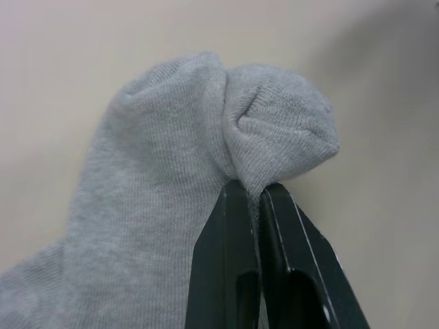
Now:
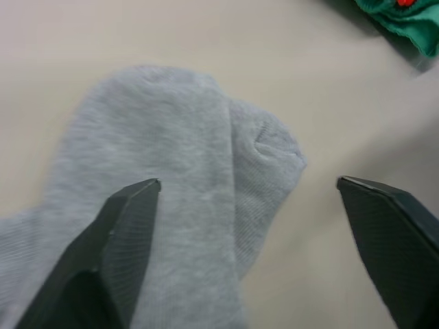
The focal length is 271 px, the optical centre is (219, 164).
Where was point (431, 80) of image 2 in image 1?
out of view
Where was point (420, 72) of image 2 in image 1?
out of view
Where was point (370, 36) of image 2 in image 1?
out of view
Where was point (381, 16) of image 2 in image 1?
out of view
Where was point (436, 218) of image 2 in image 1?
on the gripper
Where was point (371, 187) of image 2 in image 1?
on the gripper
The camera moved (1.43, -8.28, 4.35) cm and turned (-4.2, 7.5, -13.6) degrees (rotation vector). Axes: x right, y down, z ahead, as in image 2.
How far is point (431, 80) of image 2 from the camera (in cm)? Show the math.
In image 1: out of view, so can't triangulate
Estimated depth ≈ 19.9 cm
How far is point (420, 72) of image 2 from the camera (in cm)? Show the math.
In image 1: out of view, so can't triangulate
Estimated depth ≈ 20.0 cm
